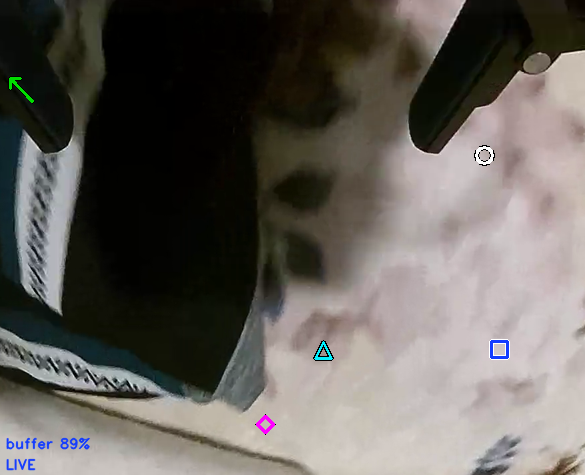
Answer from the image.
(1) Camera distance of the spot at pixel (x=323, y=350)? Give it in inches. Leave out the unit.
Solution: 7.3
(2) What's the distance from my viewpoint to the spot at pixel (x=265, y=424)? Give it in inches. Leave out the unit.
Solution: 7.8
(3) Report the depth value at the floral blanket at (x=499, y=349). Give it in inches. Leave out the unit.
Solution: 6.9
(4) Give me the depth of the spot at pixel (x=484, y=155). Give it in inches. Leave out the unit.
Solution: 6.2
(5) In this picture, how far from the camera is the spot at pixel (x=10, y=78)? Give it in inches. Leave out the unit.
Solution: 2.7
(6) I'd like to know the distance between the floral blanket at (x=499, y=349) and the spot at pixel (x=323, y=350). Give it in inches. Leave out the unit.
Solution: 3.5
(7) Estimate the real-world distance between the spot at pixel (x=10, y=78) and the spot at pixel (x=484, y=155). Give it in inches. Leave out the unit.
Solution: 6.5
